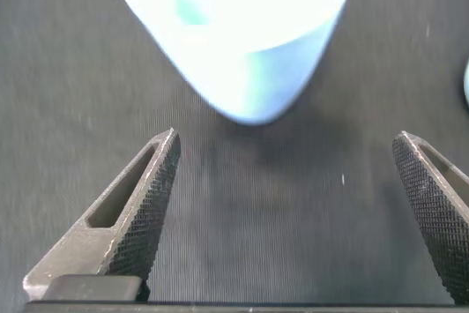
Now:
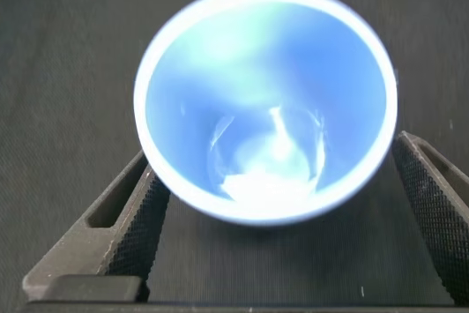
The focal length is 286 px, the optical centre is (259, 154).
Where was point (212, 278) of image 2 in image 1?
[202, 176]
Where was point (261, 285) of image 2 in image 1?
[248, 180]
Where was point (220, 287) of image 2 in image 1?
[210, 184]
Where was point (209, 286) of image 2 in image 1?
[199, 183]
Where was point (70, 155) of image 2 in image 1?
[56, 72]
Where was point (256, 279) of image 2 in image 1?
[244, 176]
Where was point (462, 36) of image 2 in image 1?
out of view
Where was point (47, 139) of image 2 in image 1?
[30, 58]
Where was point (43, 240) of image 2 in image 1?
[37, 150]
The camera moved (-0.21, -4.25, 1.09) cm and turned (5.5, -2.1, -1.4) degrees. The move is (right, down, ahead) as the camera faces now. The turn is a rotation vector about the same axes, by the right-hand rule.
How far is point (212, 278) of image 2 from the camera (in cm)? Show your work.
Match in image 1: (202, 176)
Lens distortion: small
With the camera's turn undone = (202, 176) rotated by (-5.5, 2.1, 1.4) degrees = (211, 202)
Shift in y = 202 − 278 = -76 px
Pixels from centre = 202 − 154 = 48 px
Depth = (focal length × move down − pixels from centre × move ahead) ÷ shift = (286 × (-4.25) − 48 × 1.09) ÷ (-76) = (-1215.5 − 52.32) ÷ (-76) = -1267.82 ÷ (-76) = 16.7 cm
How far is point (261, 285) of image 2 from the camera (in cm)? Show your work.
Match in image 1: (248, 180)
Lens distortion: small
With the camera's turn undone = (248, 180) rotated by (-5.5, 2.1, 1.4) degrees = (257, 208)
Shift in y = 208 − 285 = -77 px
Pixels from centre = 208 − 154 = 54 px
Depth = (focal length × move down − pixels from centre × move ahead) ÷ shift = (286 × (-4.25) − 54 × 1.09) ÷ (-77) = (-1215.5 − 58.86) ÷ (-77) = -1274.36 ÷ (-77) = 16.6 cm
